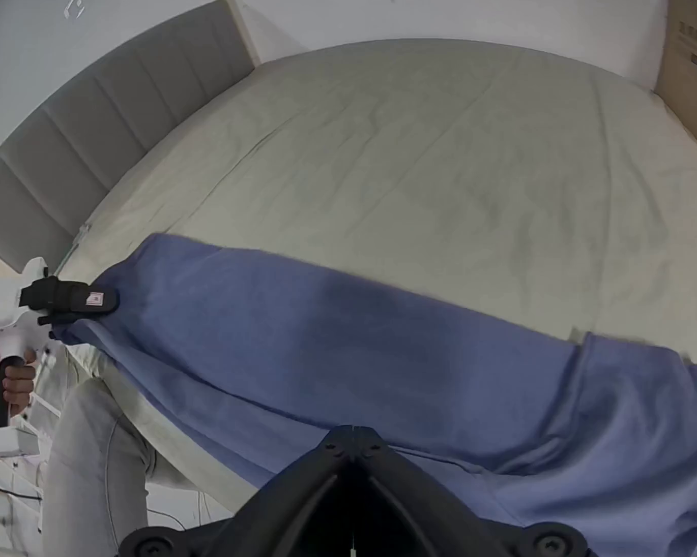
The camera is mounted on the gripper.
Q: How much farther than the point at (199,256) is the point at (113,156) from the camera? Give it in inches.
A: 11.1
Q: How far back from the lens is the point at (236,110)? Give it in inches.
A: 24.0
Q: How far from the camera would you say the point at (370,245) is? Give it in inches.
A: 10.4
